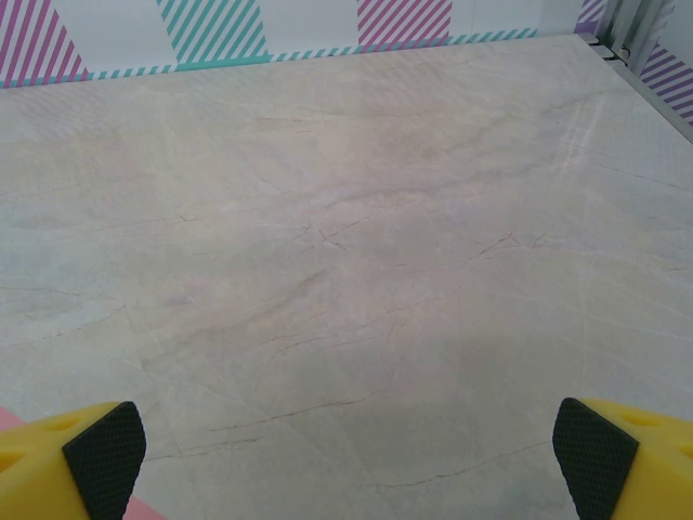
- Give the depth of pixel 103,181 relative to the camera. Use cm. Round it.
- 28cm
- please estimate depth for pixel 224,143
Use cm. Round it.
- 30cm
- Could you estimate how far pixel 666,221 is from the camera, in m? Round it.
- 0.23m
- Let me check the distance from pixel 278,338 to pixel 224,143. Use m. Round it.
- 0.17m
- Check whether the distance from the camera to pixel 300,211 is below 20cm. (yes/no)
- no
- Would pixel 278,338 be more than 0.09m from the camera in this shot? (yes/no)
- yes
